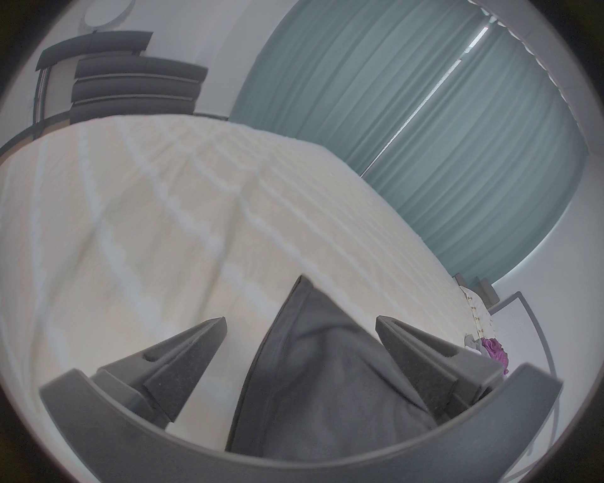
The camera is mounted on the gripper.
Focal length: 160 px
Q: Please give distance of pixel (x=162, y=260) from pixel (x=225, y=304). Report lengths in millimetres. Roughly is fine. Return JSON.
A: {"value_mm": 62}
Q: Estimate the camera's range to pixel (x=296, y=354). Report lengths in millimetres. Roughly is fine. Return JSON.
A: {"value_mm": 116}
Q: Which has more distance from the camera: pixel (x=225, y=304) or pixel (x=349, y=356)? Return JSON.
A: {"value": "pixel (x=349, y=356)"}
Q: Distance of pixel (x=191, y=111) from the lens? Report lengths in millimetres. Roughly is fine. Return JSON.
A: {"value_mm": 1157}
